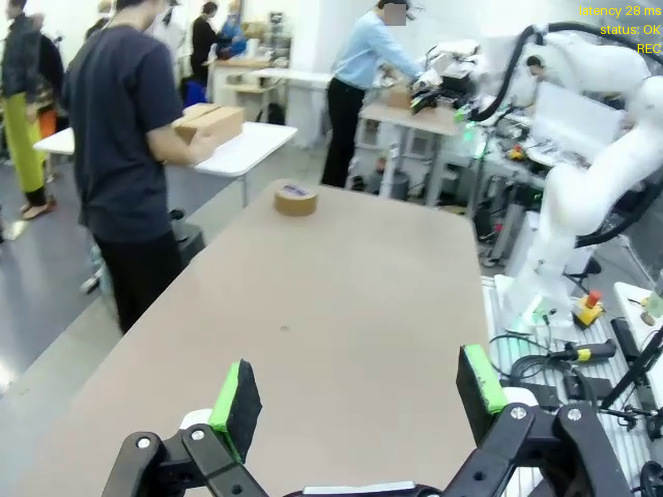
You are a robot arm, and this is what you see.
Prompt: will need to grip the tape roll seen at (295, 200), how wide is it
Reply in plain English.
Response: I'd say 10.3 cm.

